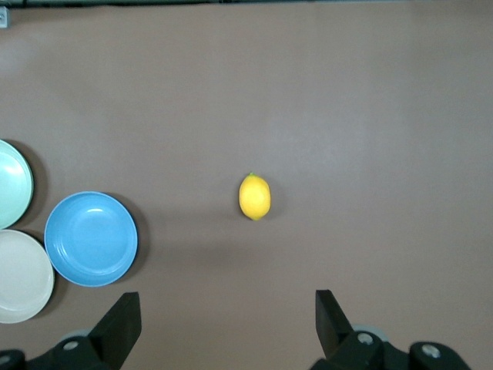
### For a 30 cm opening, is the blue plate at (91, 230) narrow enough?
yes

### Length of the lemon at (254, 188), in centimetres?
approximately 8.7 cm

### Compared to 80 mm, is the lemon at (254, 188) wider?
no

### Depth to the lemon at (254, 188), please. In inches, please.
approximately 22.0 in

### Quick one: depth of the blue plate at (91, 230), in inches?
approximately 24.7 in

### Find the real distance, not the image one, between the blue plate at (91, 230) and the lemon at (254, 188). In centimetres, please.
approximately 36.2 cm

